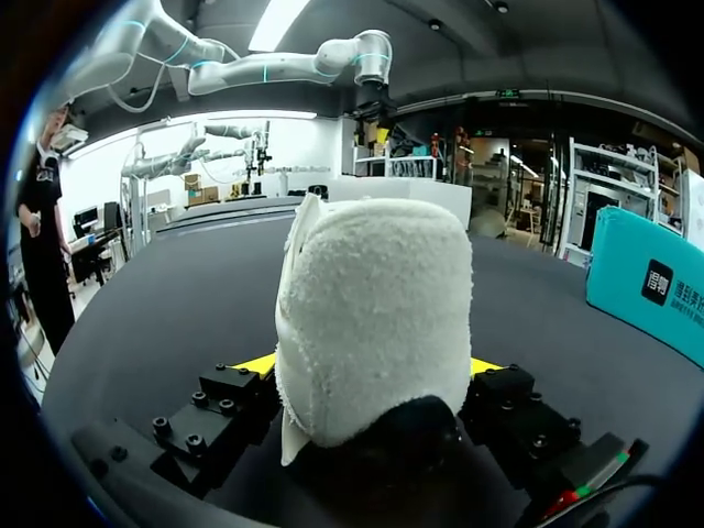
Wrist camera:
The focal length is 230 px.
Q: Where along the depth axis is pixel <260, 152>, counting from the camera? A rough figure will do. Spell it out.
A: One thousand three hundred forty-seven millimetres.
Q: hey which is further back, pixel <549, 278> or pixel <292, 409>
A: Pixel <549, 278>.
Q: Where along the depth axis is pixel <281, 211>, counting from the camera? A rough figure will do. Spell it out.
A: One thousand one hundred thirty-six millimetres.
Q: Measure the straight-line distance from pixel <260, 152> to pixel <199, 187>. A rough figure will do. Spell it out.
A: Two thousand seven hundred sixty-nine millimetres.
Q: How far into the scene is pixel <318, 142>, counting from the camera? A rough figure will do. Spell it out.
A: Four thousand two hundred forty-eight millimetres.
